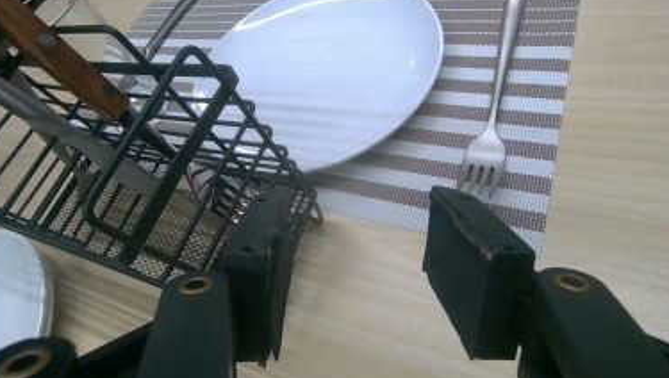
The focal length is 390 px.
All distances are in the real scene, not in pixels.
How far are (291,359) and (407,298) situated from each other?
0.072 metres

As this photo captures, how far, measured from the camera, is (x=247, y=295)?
0.072 meters

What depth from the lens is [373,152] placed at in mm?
262

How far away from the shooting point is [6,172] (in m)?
0.375

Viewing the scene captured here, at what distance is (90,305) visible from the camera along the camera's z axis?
0.267 metres

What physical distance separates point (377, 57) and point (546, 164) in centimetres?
14.4

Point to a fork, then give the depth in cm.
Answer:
(489,136), 23.7 cm

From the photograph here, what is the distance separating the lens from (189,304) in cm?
6.3

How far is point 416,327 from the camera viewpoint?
7.95 inches

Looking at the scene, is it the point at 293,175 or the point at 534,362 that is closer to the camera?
the point at 534,362

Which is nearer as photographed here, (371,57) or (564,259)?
(564,259)

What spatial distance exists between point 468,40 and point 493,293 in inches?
10.27

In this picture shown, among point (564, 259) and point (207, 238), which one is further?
point (207, 238)

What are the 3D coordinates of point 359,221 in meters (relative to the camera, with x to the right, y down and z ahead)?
(0.015, 0.020, 0.240)

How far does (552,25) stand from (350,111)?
0.152m

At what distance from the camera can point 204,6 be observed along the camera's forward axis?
1.376 ft

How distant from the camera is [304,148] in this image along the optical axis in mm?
271

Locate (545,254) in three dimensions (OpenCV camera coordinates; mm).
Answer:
(108, 34, 202)
